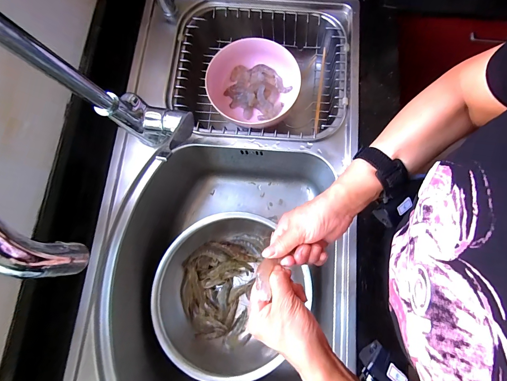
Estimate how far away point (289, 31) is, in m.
0.549
